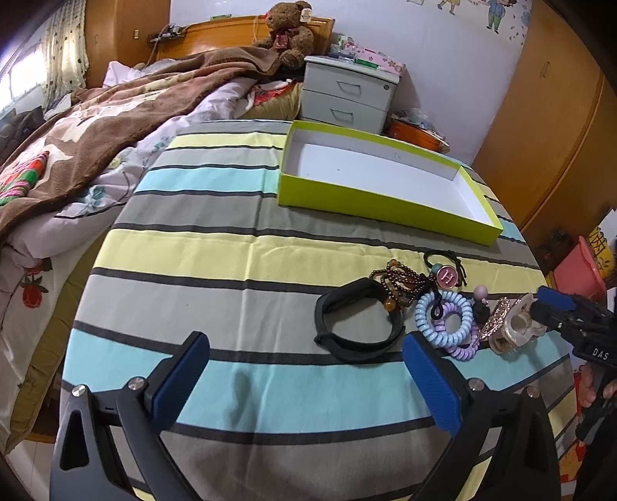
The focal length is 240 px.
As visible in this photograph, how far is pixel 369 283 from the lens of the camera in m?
0.165

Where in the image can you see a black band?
(356, 321)

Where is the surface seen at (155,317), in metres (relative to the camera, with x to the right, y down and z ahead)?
(-0.105, 0.037, 0.139)

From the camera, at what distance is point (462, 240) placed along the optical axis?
237 millimetres

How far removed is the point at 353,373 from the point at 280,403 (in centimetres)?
5.0

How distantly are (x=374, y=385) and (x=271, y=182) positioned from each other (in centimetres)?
21.2

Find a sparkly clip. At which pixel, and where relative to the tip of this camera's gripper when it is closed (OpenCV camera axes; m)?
(495,320), offset (0.165, 0.013, 0.022)

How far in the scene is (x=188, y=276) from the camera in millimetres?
162

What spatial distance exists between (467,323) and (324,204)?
6.42 inches

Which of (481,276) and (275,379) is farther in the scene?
(481,276)

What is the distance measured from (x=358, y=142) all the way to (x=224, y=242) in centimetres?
23.8

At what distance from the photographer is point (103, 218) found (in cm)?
31.2

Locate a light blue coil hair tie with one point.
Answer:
(443, 315)

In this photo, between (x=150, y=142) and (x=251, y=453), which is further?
(x=150, y=142)

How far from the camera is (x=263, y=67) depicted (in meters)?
0.774

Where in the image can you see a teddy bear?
(289, 32)

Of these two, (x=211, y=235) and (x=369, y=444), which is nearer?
(x=369, y=444)

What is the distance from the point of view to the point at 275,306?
0.524ft

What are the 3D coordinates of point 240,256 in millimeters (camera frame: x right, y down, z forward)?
(-50, -6, 179)

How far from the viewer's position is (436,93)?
3.052 feet

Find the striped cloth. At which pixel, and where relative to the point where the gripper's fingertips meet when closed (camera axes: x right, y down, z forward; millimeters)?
[231,251], offset (-58, -46, 51)

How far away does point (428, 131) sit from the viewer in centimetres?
103.3

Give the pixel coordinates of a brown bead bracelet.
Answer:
[401,283]
